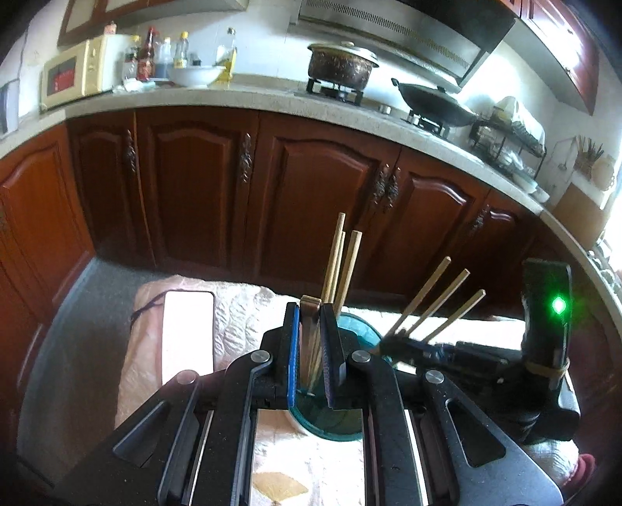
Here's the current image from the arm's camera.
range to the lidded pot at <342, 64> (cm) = 56
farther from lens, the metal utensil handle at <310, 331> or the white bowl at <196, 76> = white bowl
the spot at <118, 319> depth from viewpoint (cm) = 74
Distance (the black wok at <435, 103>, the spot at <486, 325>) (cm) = 74
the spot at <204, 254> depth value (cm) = 85
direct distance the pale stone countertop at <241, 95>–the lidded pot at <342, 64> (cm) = 34
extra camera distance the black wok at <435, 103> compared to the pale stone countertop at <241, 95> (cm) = 16
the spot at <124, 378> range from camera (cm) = 22
